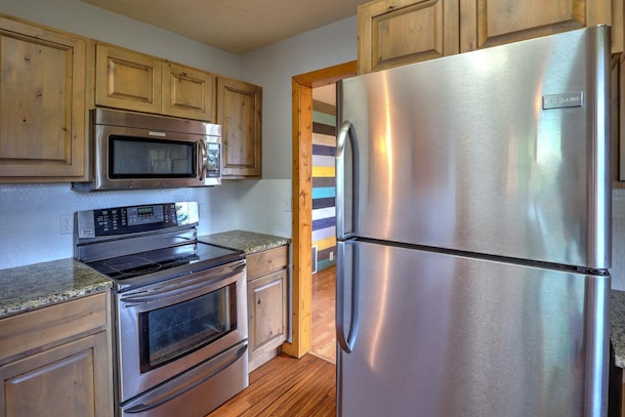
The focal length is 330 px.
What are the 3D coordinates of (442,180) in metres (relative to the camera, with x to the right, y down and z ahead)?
(0.40, -0.09, 1.03)

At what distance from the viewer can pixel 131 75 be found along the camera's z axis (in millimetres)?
1942

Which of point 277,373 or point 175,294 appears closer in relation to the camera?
point 175,294

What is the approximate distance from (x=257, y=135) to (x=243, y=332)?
1.52 meters

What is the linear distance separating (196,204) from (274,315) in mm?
1038

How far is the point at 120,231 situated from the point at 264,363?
1.41 meters

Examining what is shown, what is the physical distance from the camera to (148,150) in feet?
6.53

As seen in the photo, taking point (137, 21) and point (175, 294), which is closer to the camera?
point (175, 294)

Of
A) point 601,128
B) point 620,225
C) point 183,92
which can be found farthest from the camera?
point 183,92

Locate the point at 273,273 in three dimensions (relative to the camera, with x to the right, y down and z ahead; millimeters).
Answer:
(-294, 484, 2498)

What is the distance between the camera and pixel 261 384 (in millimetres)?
2285

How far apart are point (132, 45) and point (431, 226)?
233 cm

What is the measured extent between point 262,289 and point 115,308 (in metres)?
1.01

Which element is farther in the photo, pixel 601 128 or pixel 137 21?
pixel 137 21

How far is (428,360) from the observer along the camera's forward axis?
1.08 metres

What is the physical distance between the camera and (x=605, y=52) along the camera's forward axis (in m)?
0.82

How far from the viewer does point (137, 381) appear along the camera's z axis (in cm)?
165

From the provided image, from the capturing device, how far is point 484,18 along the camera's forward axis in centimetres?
117

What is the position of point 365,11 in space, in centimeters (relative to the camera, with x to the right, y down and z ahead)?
(23, -85, 146)

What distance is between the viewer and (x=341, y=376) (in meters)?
1.31

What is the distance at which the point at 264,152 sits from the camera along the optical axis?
2.80 m

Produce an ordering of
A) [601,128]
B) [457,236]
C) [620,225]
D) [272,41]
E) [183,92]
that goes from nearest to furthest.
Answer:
[601,128] → [457,236] → [620,225] → [183,92] → [272,41]

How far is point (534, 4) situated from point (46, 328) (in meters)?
2.17
